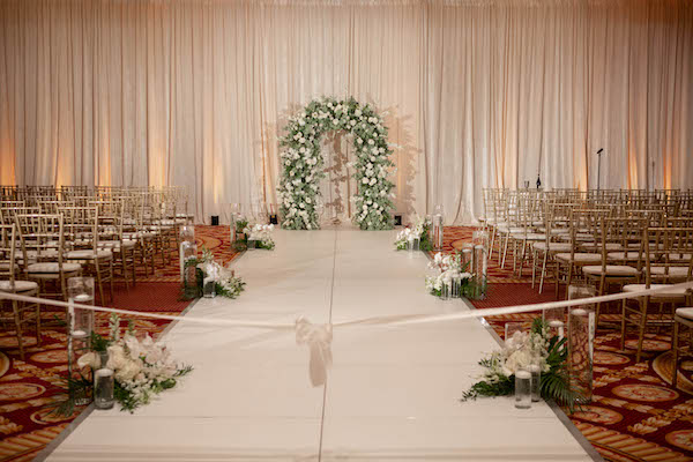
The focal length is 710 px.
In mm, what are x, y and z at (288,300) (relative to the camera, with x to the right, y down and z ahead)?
(-560, 670, 6844)

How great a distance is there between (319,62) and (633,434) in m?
12.8

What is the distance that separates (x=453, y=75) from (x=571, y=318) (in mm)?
11993

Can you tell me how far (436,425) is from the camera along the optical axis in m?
3.68

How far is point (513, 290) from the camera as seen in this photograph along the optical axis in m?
7.59

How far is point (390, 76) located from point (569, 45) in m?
3.97

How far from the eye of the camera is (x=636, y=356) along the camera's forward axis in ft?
16.4

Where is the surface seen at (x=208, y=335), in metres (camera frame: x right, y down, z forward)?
(-1.05, 0.80, 5.45)

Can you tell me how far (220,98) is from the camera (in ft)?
50.6

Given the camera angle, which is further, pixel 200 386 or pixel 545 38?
pixel 545 38

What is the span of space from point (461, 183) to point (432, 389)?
38.6 feet

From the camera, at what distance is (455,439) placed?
3.50 meters

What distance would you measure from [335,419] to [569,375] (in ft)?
4.48

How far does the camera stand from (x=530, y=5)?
15.4 meters

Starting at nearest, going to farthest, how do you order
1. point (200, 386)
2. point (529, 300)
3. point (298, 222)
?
point (200, 386) < point (529, 300) < point (298, 222)

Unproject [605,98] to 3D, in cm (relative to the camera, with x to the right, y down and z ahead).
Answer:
(569, -290, 1566)

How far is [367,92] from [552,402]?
12113mm

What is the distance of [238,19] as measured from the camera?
50.3 feet

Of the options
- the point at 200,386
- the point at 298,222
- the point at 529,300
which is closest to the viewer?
the point at 200,386

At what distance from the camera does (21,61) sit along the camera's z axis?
601 inches

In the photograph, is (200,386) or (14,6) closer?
(200,386)

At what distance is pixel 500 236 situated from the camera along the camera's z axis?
33.0ft
